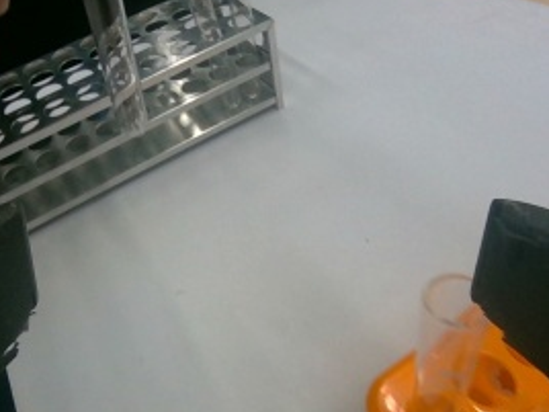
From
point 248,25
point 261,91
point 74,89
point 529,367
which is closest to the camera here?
point 529,367

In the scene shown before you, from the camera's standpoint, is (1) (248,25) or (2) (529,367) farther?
(1) (248,25)

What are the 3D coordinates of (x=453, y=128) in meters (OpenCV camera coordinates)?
(0.121, -0.053, 0.322)

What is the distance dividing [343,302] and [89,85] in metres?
0.21

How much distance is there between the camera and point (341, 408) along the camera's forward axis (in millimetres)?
203

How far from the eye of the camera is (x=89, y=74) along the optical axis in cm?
29.7

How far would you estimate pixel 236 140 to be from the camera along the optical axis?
34.2 centimetres

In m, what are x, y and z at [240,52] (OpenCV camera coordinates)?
(-0.026, -0.113, 0.330)

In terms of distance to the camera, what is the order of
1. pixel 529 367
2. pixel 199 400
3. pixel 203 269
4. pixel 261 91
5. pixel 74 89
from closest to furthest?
pixel 529 367 < pixel 199 400 < pixel 203 269 < pixel 74 89 < pixel 261 91

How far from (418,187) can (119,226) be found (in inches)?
7.74

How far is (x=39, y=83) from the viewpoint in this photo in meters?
0.30

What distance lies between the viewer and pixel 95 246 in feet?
0.94

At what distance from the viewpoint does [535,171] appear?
287 mm

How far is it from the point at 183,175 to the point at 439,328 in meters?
0.25

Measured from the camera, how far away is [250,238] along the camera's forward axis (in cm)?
27.6

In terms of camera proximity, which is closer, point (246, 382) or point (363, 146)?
point (246, 382)

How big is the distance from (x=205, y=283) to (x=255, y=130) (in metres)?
0.14

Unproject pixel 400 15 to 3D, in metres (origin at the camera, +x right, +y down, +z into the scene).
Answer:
(0.116, -0.178, 0.438)

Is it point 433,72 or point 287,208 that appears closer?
point 287,208

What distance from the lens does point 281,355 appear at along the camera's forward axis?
0.22 meters

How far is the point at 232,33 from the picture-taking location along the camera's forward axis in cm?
30.6

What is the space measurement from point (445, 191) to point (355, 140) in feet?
0.24
